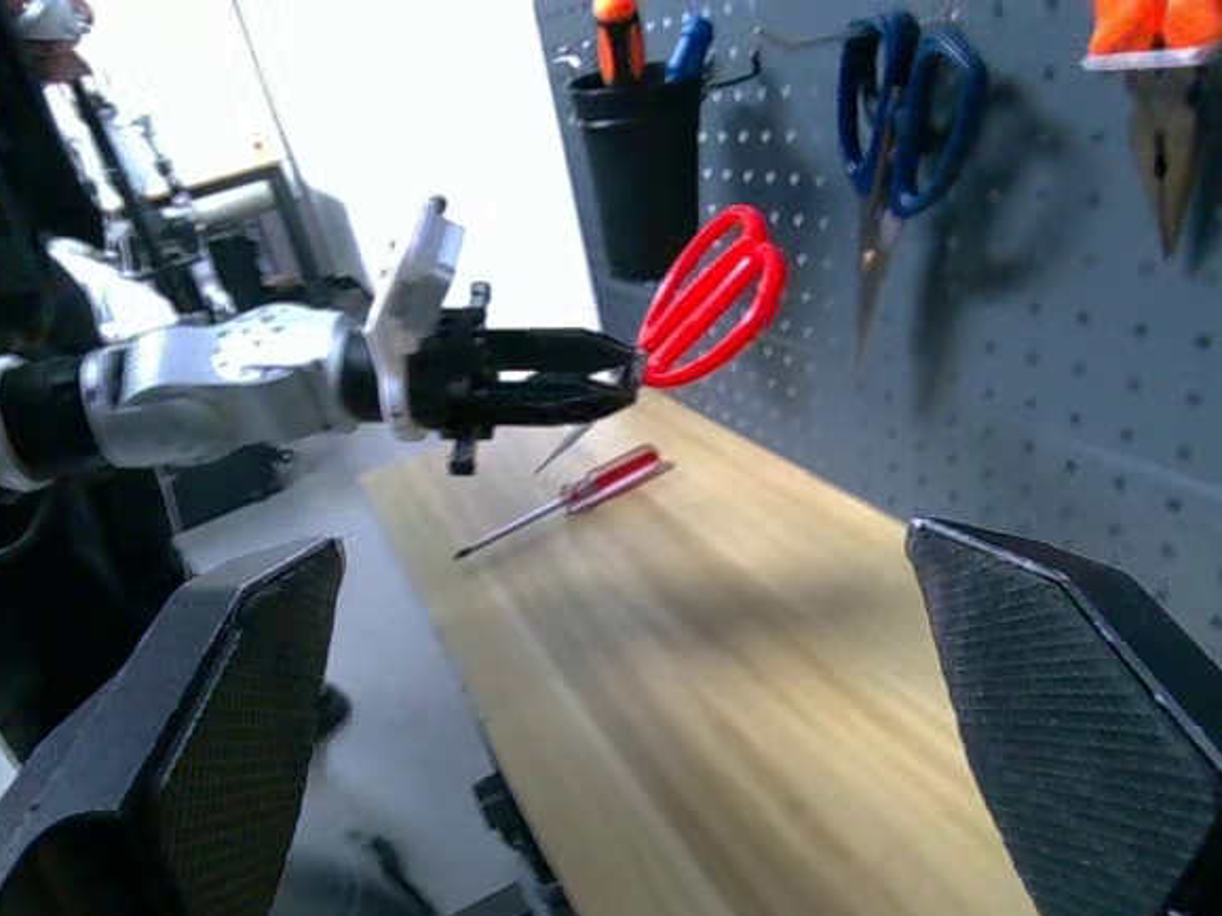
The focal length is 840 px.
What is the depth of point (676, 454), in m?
0.68
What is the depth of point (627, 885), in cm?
35.2
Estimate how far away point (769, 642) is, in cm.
46.0
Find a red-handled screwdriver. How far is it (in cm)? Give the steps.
Position in the image: (640, 465)
Opposite edges: (456, 557), (660, 455)
Span in pixels = √((660 − 456)² + (557 − 455)²) = 228 px
True span ≈ 17.9 cm
Depth = focal length × true span / span in pixels = 840 × 17.9 / 228 = 65.9 cm
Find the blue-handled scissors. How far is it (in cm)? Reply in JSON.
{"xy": [893, 62], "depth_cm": 35.0}
